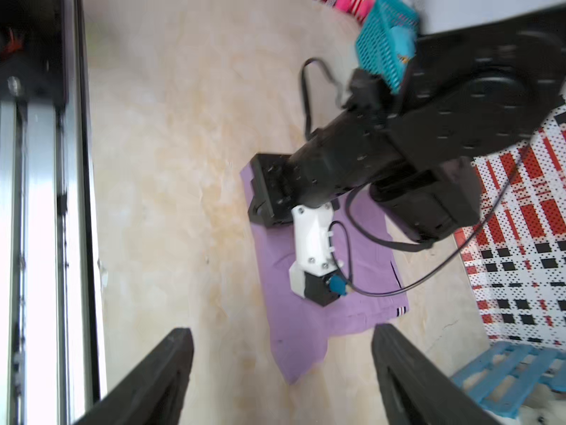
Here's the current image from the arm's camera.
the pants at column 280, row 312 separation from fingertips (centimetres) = 25.2
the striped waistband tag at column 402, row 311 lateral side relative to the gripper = right
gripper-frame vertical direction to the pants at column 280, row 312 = down
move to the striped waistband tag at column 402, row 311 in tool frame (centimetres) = 23.1 to the right / 27.0 down / 26.2 forward
